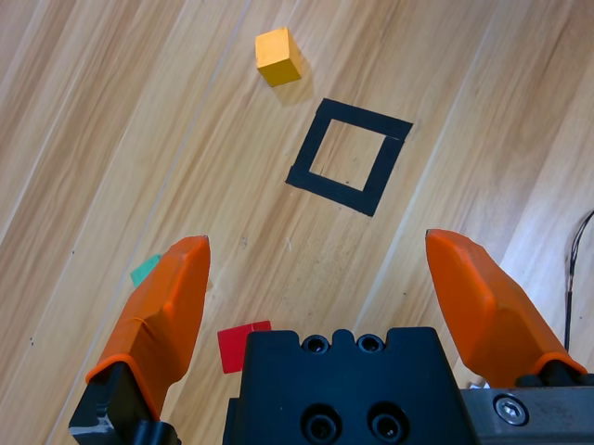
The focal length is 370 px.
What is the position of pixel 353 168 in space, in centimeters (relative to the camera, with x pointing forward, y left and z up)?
(37.4, -5.8, 5.9)

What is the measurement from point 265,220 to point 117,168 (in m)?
0.239

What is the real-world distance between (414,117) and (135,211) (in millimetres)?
351

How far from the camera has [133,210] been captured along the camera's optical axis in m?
0.469

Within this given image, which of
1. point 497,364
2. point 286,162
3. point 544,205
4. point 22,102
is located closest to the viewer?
point 497,364

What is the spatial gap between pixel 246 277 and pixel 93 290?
0.224 meters

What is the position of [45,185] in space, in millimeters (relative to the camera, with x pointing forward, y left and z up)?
(537, 373, 59)

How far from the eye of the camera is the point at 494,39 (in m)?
0.346

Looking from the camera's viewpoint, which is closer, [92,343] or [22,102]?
[92,343]

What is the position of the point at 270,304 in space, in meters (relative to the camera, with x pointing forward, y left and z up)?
(0.381, 0.027, -0.083)

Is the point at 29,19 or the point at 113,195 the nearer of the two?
the point at 113,195

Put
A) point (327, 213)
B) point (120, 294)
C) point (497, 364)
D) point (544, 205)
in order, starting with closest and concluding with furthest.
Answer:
point (497, 364) → point (544, 205) → point (327, 213) → point (120, 294)

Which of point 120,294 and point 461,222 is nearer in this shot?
point 461,222

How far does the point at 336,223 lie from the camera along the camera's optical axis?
14.60 inches

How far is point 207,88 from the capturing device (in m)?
0.459

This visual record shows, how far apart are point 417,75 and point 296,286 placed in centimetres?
24.7

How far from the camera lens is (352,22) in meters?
0.403

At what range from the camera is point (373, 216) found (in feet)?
1.178

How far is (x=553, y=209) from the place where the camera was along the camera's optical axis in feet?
1.002

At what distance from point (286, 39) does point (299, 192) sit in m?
0.162

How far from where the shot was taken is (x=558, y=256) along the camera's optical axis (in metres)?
0.299

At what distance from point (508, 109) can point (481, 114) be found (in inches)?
0.88

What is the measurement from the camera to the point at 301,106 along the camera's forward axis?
1.339 ft
